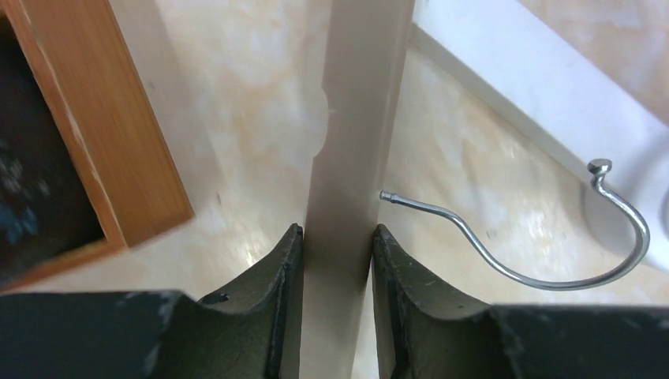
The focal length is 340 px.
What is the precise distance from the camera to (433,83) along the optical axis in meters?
0.148

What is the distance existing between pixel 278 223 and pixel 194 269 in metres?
0.050

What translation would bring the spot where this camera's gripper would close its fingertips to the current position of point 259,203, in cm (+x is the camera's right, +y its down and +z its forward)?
(-3.8, -1.3, 1.2)

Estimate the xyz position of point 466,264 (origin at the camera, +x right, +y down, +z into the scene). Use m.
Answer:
(0.059, 0.035, 0.159)

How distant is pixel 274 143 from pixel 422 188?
71 millimetres

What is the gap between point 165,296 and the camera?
0.111 feet

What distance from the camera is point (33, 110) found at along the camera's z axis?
10.9 cm

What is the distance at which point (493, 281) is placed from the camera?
16.0cm

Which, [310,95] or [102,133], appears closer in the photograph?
[102,133]

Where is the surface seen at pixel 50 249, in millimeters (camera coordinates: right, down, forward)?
(-94, 19, 109)

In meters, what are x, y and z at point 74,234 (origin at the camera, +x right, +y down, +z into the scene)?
(-0.090, 0.015, 0.115)

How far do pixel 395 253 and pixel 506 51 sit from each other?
9.1 cm

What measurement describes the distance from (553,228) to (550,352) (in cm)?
14.6

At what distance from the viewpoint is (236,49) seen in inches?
5.96

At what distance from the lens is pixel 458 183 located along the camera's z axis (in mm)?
154

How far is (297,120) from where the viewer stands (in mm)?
154

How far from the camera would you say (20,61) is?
0.369ft

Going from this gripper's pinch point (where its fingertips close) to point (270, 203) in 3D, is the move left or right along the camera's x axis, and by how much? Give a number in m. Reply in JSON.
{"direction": "left", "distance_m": 0.033}

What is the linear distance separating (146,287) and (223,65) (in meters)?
0.116

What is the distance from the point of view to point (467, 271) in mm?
160

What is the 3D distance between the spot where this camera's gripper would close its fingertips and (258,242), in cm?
4.3

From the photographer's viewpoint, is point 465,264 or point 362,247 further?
point 465,264

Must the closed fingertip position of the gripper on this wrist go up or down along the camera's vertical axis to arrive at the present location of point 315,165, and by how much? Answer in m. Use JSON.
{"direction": "up", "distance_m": 0.028}

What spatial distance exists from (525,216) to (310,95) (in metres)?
0.112
